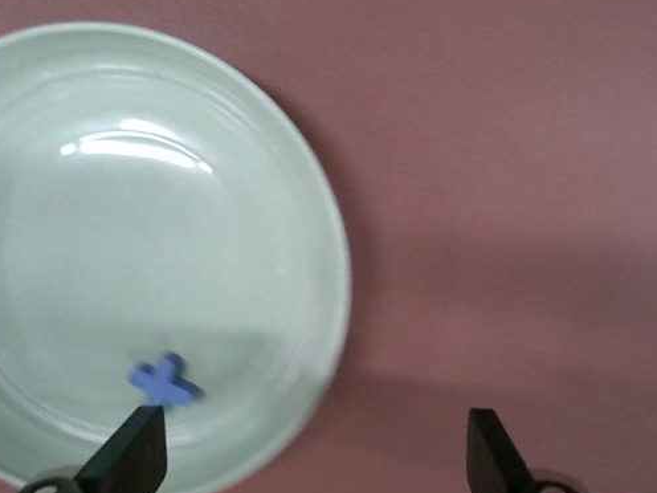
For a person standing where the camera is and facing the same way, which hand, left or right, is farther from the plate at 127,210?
Right.
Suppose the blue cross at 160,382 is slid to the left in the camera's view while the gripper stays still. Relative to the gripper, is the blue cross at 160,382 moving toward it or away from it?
Away from it.
